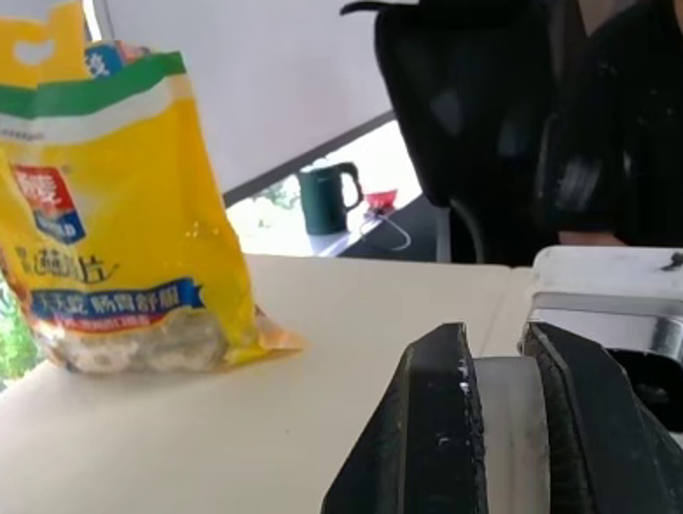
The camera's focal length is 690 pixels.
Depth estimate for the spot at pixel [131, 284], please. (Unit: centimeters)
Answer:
It's about 55.9 cm away.
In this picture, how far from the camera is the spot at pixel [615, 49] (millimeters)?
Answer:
It's roughly 925 mm from the lens.
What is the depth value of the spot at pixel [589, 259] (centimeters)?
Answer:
I'd say 16.4 cm.
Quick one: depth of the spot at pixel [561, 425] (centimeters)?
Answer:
Its depth is about 7.2 cm.
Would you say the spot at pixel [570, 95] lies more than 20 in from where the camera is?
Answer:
yes
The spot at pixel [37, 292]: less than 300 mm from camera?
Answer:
no
